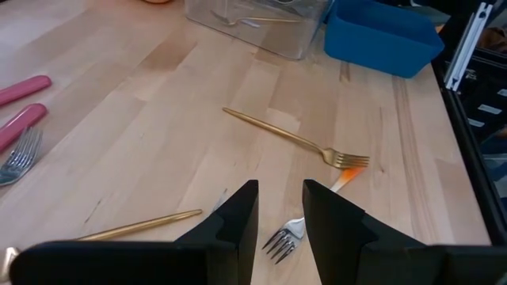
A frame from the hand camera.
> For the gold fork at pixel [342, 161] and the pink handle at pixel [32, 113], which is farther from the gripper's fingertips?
pink handle
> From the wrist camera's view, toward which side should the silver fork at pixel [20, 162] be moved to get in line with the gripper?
right
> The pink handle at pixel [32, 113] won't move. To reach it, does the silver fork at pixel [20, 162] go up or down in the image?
up
